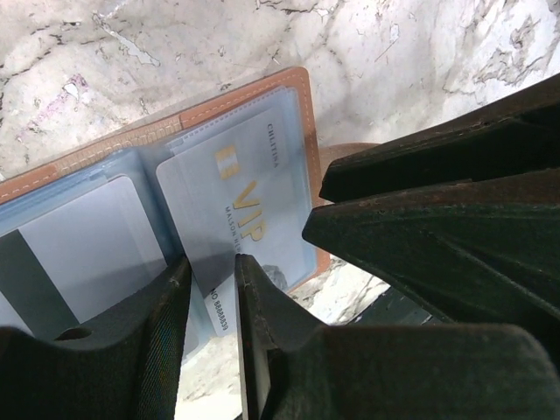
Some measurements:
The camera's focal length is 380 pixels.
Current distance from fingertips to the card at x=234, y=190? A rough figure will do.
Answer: 0.03 meters
